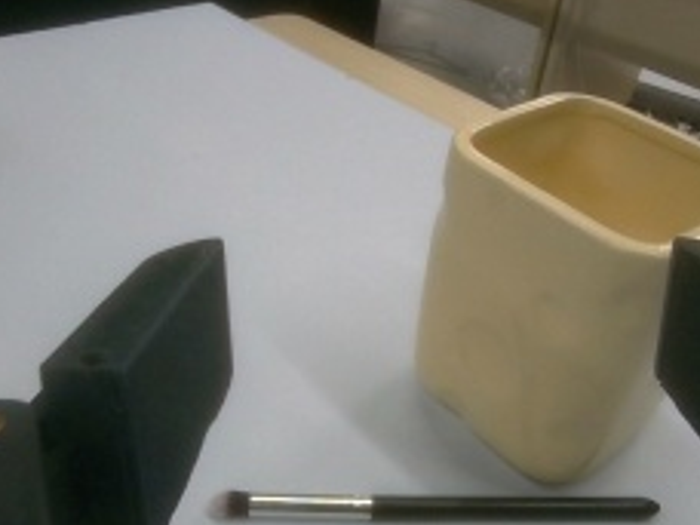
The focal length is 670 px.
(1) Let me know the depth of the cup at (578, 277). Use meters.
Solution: 0.184 m
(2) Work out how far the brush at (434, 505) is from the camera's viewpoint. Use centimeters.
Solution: 22.9 cm
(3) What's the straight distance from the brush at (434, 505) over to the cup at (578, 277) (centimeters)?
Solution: 9.7 cm
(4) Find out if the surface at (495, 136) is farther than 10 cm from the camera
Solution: yes
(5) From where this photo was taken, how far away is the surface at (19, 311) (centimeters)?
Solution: 29.0 cm
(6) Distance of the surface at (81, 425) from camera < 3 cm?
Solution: no
